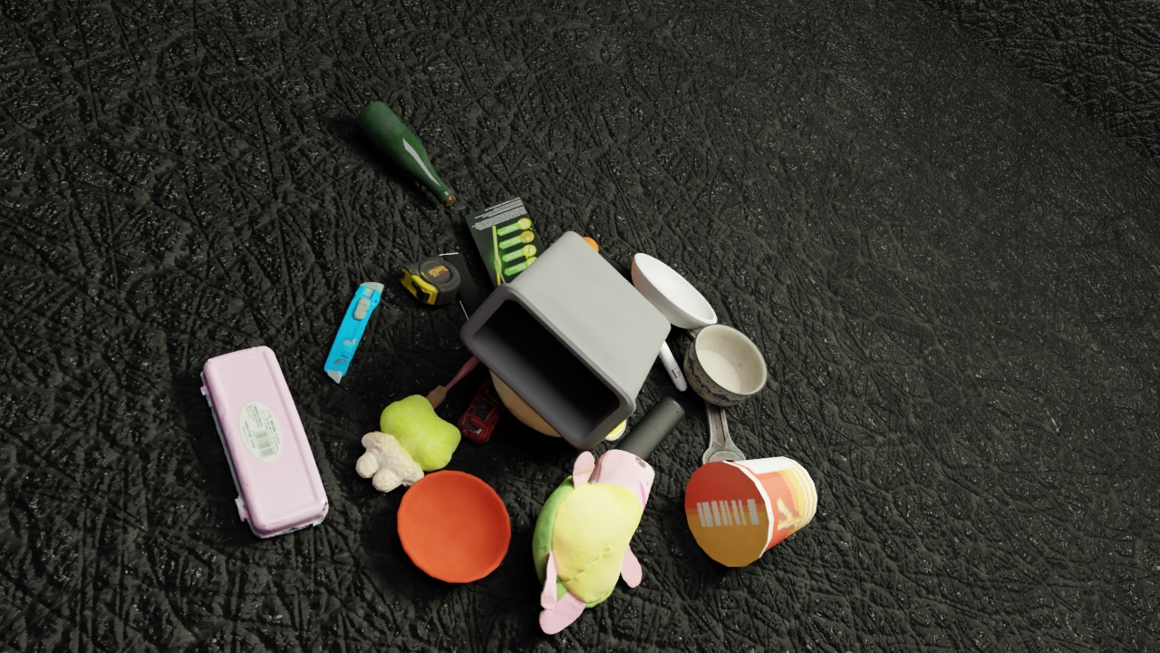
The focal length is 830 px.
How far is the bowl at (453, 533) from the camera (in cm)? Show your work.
Opposite edges: (396, 528), (511, 528)
Actual size ≈ 12.0 cm
Apparent size = 511 - 396 = 115 px
Depth = focal length * actual size / apparent size = 830 * 12.0 / 115 = 86.6 cm
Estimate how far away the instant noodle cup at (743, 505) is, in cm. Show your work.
Opposite edges: (684, 505), (817, 505)
Actual size ≈ 16.3 cm
Apparent size = 817 - 684 = 133 px
Depth = focal length * actual size / apparent size = 830 * 16.3 / 133 = 101.7 cm
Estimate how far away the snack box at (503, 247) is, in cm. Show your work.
Opposite edges: (479, 209), (510, 280)
Actual size ≈ 10.4 cm
Apparent size = sqrt((510 - 479)^2 + (280 - 209)^2) = 77 px
Depth = focal length * actual size / apparent size = 830 * 10.4 / 77 = 112.1 cm
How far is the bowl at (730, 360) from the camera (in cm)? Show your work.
Opposite edges: (683, 365), (766, 365)
Actual size ≈ 11.4 cm
Apparent size = 766 - 683 = 83 px
Depth = focal length * actual size / apparent size = 830 * 11.4 / 83 = 114.0 cm
